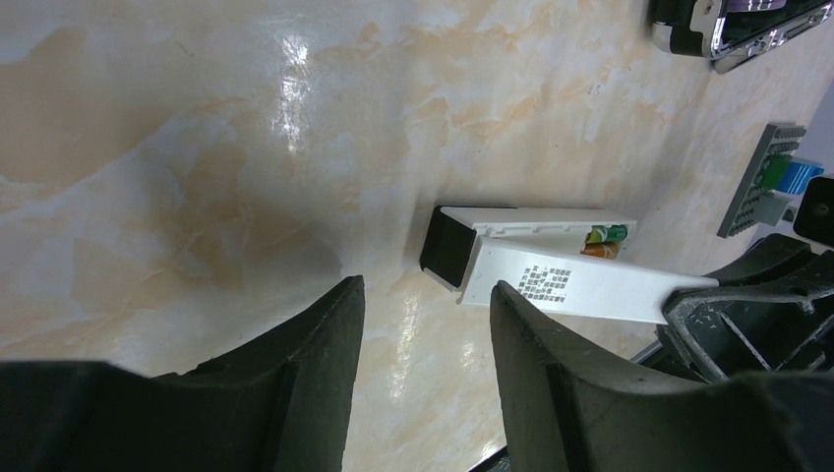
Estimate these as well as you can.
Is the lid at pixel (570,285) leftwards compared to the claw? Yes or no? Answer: no
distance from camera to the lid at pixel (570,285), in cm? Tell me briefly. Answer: 18.1 centimetres.
